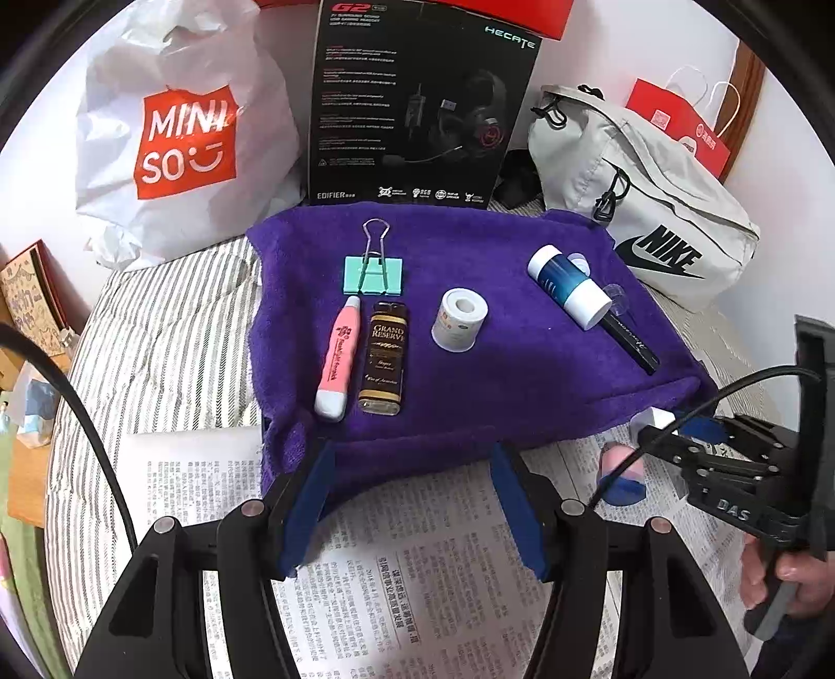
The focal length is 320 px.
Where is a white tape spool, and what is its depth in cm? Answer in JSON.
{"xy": [462, 312], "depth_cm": 18.8}
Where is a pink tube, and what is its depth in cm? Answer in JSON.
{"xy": [332, 397], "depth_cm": 16.3}
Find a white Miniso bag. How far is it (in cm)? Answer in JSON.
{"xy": [187, 144], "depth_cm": 14.0}
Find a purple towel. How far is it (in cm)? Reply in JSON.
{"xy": [537, 380], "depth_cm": 20.5}
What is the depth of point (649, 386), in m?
0.221
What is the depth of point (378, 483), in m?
0.154
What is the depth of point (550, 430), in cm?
15.1
